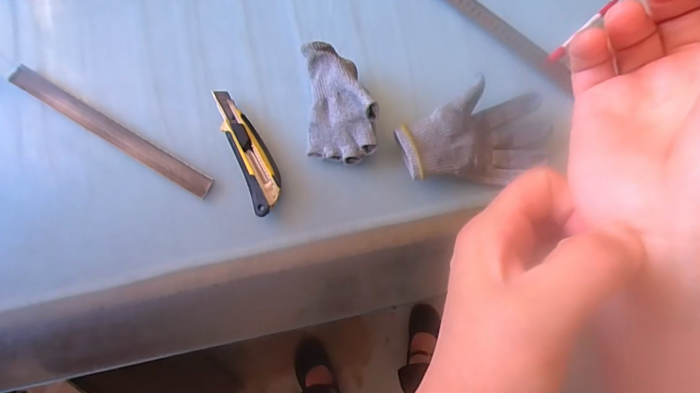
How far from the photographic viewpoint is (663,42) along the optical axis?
0.200 m

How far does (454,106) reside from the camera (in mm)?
497

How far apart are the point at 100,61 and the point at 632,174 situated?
647 mm

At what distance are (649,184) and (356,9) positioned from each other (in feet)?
1.701

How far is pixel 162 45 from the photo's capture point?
1.924 feet

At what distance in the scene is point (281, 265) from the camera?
0.500 m

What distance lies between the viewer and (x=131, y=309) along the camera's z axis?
48.6 cm

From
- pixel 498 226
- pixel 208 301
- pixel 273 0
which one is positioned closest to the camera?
pixel 498 226

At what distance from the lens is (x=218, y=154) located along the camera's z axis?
0.519 metres

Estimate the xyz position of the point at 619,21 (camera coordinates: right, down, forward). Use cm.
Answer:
(11.3, -7.3, 17.9)

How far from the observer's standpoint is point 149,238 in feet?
1.697

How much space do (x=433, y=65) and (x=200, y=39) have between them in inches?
12.67

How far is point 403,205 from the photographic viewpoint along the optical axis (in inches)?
20.61

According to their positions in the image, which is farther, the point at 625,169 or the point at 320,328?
the point at 320,328

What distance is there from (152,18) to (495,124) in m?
0.492

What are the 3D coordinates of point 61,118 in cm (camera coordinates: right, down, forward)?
(-38.5, -10.3, 55.5)

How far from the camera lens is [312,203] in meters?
0.518

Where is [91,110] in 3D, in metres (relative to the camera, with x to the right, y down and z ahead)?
(-0.339, -0.112, 0.548)

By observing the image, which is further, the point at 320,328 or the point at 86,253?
the point at 320,328

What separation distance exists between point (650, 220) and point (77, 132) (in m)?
0.624

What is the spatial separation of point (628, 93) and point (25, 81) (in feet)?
2.230

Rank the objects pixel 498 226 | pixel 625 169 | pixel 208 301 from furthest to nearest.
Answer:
pixel 208 301
pixel 498 226
pixel 625 169

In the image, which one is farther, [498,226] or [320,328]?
[320,328]
